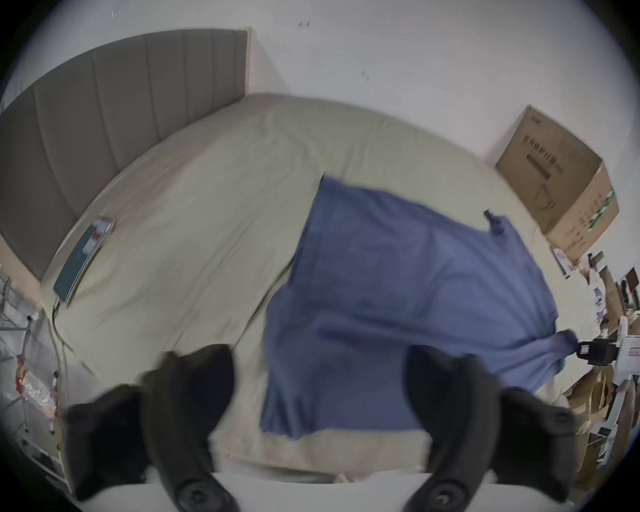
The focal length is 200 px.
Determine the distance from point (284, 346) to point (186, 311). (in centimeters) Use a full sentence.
Between point (284, 346) and point (186, 311), the distance is 11.6cm.
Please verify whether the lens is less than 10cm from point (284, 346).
no
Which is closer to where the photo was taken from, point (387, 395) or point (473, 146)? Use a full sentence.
Checking point (387, 395) against point (473, 146), the one with less depth is point (387, 395).
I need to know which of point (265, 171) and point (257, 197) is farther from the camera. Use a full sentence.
Comparing point (257, 197) and point (265, 171), the more distant object is point (265, 171).
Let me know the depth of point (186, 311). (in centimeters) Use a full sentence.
Point (186, 311) has a depth from the camera of 18.7cm.
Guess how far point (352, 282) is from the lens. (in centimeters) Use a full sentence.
Looking through the camera, point (352, 282) is about 24.2cm away.
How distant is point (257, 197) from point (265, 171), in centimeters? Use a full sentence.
The direct distance between point (265, 171) and point (257, 197) works out to 8.0cm.
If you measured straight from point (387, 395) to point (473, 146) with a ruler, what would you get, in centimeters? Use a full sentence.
Measured point to point, point (387, 395) and point (473, 146) are 129.9cm apart.
